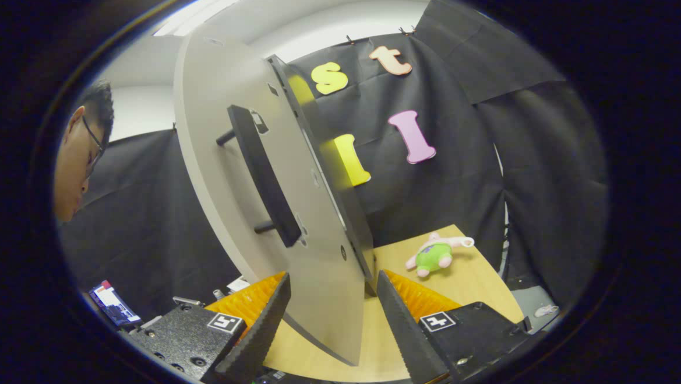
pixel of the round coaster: No round coaster visible.
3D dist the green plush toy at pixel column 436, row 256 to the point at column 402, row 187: 389 millimeters.
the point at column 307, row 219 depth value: 262 millimeters.
